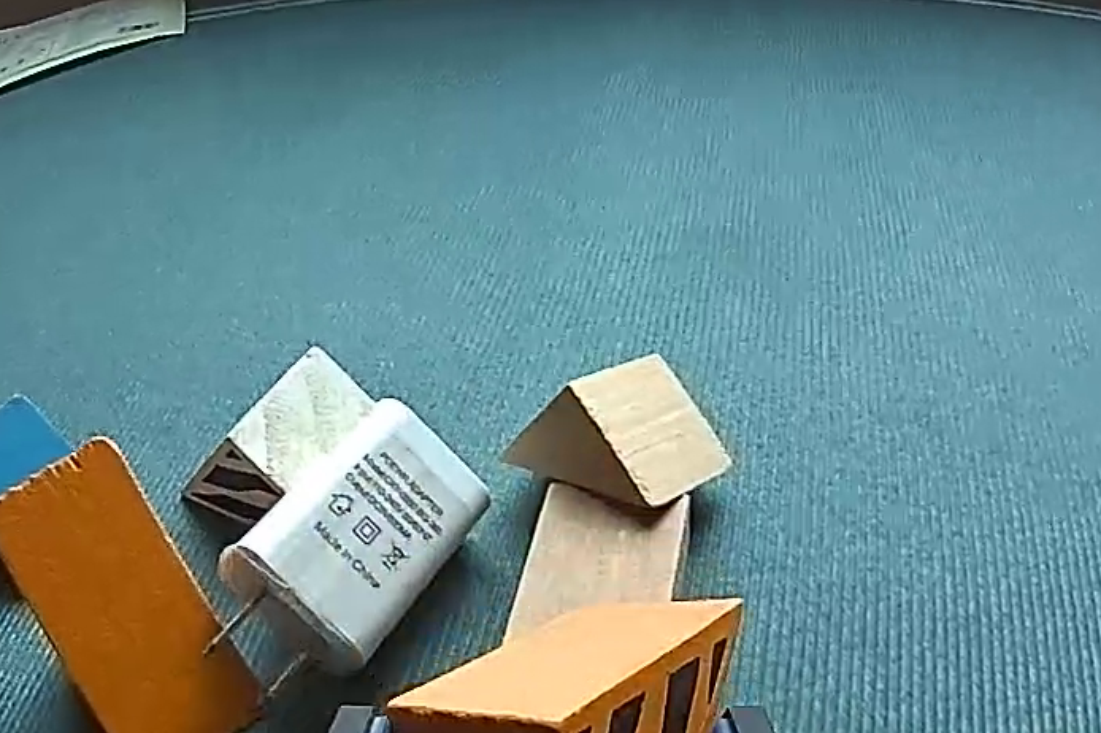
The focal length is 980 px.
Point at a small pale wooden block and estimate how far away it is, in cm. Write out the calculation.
Pixel: (619, 432)
Edges: (569, 385), (651, 507)
Apparent span = sqrt((651 - 569)^2 + (507 - 385)^2) = 147 px
True span: about 2.7 cm
Depth = focal length * true span / apparent span = 980 * 2.7 / 147 = 18.0 cm
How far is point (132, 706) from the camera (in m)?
0.160
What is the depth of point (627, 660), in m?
0.114
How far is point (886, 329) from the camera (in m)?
0.231
